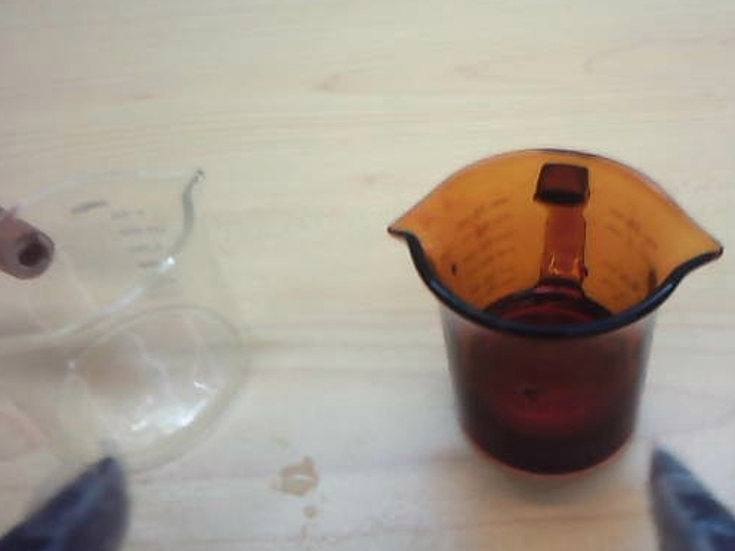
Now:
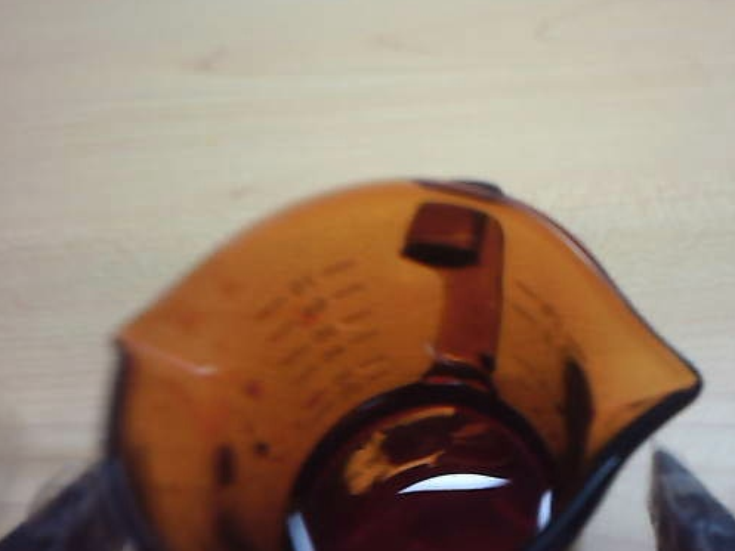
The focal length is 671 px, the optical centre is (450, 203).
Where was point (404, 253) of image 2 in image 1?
[535, 195]
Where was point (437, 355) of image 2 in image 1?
[547, 268]
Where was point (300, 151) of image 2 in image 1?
[412, 150]
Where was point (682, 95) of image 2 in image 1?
[700, 115]
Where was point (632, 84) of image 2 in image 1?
[662, 107]
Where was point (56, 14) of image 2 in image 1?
[193, 44]
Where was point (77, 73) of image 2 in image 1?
[224, 90]
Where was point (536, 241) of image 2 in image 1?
[623, 183]
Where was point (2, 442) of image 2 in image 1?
[235, 334]
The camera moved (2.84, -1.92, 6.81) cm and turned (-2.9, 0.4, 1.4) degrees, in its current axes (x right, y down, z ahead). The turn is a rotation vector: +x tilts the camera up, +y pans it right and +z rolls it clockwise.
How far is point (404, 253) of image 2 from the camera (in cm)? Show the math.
Same point in image 1: (535, 195)
Lens distortion: small
Corrected for the turn = (535, 195) rotated by (2.9, -0.4, -1.4) degrees = (530, 159)
Disparity in x = 530 − 404 = 126 px
Pixels from centre = 530 − 450 = 80 px
Depth = (focal length × move right − pixels from centre × move ahead) / disparity = (671 × 2.84 − 80 × 6.81) / 126 = (1905.64 − 544.8) / 126 = 1360.84 / 126 = 10.8 cm
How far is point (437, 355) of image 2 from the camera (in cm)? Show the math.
Same point in image 1: (547, 268)
Lens distortion: small
Corrected for the turn = (547, 268) rotated by (2.9, -0.4, -1.4) degrees = (543, 231)
Disparity in y = 231 − 355 = -124 px
Pixels from centre = 231 − 203 = 28 px
Depth = (focal length × move down − pixels from centre × move ahead) / disparity = (671 × (-1.92) − 28 × 6.81) / (-124) = (-1288.32 − 190.68) / (-124) = -1479 / (-124) = 11.9 cm
